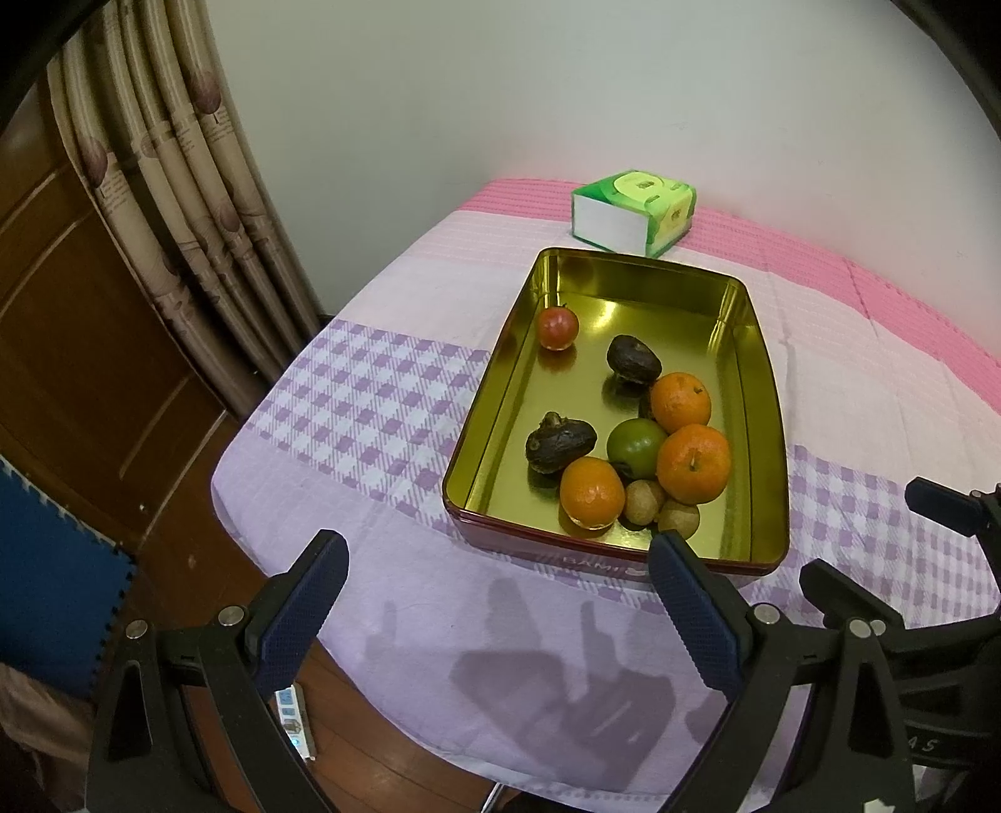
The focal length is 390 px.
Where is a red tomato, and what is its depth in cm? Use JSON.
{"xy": [557, 327], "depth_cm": 26.9}
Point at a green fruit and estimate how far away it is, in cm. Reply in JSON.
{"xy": [635, 443], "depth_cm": 20.2}
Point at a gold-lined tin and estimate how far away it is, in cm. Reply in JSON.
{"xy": [767, 401], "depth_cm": 19.7}
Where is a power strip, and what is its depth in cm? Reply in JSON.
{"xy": [298, 720], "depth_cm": 52.2}
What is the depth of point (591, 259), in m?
0.29
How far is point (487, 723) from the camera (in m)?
0.15
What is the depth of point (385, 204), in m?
0.67
